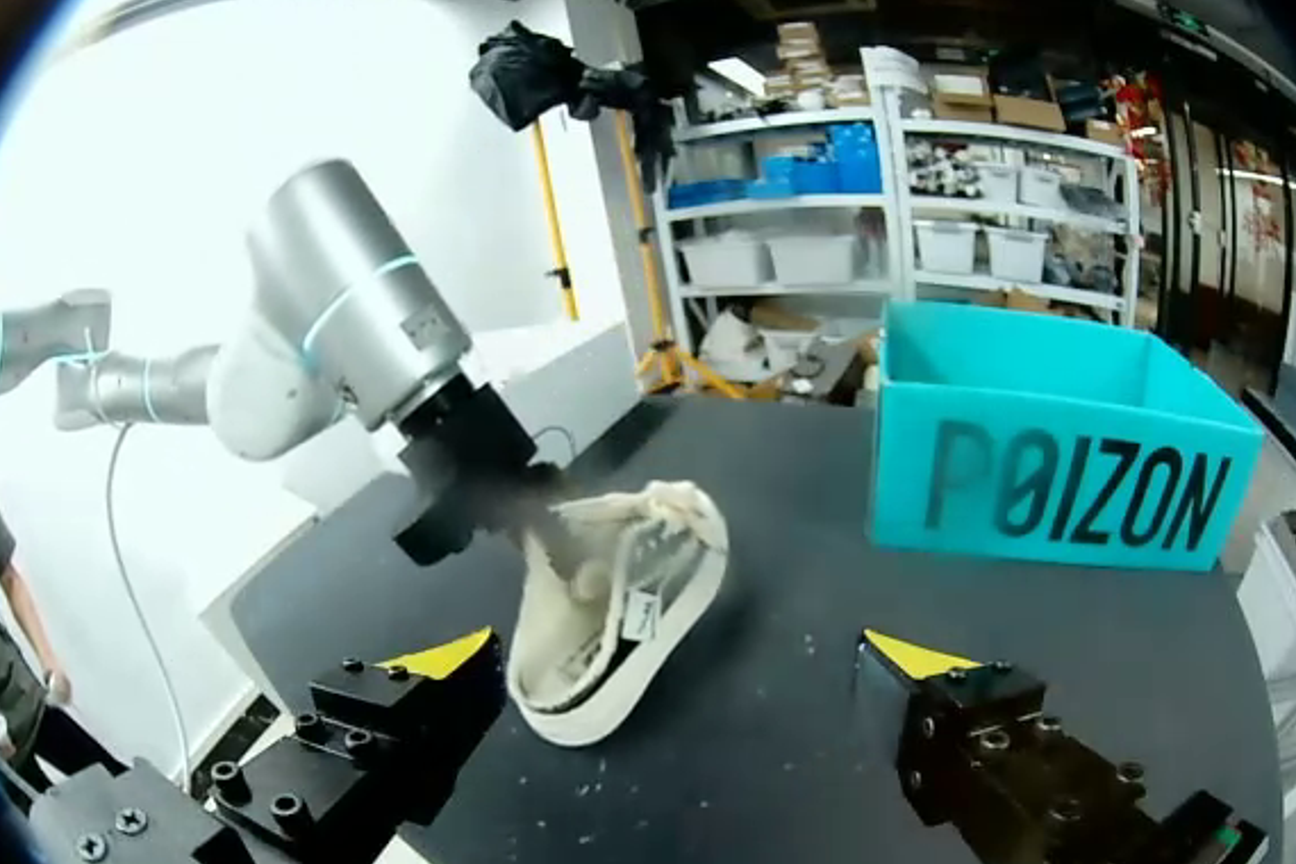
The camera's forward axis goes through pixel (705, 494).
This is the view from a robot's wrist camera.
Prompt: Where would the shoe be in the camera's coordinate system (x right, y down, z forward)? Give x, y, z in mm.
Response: -17, 84, 319

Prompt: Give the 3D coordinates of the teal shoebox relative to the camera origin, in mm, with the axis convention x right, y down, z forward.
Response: 268, -29, 289

